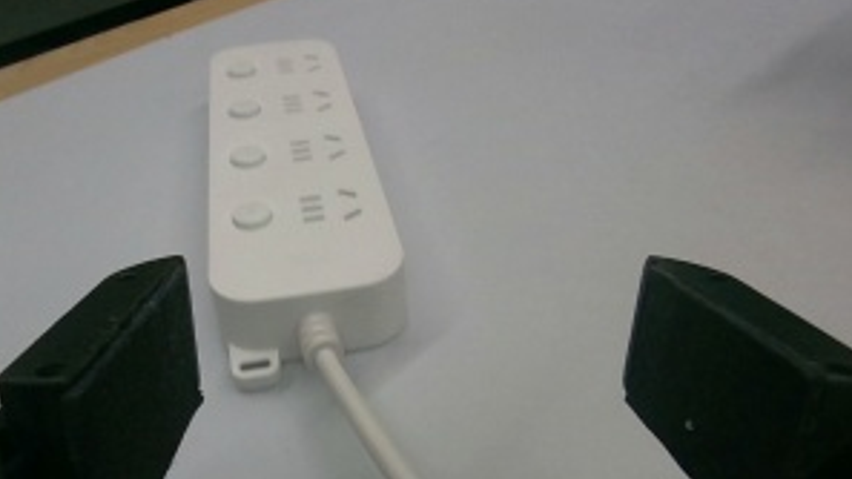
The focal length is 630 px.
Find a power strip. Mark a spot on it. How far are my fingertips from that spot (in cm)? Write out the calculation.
Where the fingertips would meet: pixel (397, 297), depth ≈ 10.8 cm
Power strip: pixel (305, 239), depth ≈ 22.3 cm
Ahead = object depth − fingertip depth = 22.3 − 10.8 = 11.5 cm
Right of the fingertips ≈ -2.8 cm
Down from the fingertips ≈ -2.6 cm
Straight-line distance = √(ahead² + right² + down²) = √(11.5² + (-2.8)² + (-2.6)²) = 12.1 cm
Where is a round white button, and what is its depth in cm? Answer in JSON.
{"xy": [245, 107], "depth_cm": 28.9}
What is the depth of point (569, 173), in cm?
29.8
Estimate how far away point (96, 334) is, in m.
0.08
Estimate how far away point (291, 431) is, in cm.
20.3
